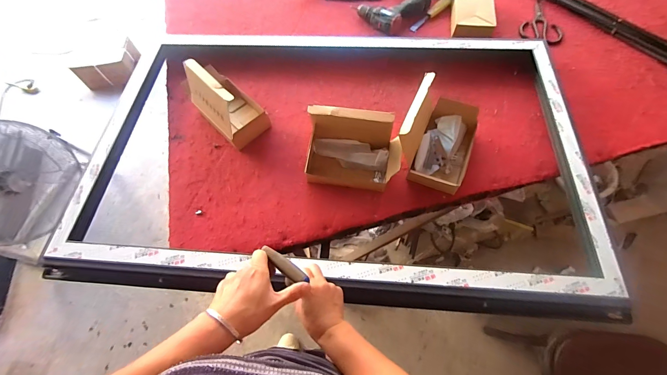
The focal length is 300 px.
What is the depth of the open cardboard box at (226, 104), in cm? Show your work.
Opposite edges: (182, 61), (259, 135)
Physical size ≈ 26.2 cm
Size in the image = √((259 - 182)² + (135 - 61)²) = 107 px
Depth = focal length · physical size / size in the image = 300 · 26.2 / 107 = 73.5 cm
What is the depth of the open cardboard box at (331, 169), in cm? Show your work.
Opposite edges: (308, 147), (401, 147)
Physical size ≈ 20.7 cm
Size in the image = 401 - 308 = 93 px
Depth = focal length · physical size / size in the image = 300 · 20.7 / 93 = 66.8 cm
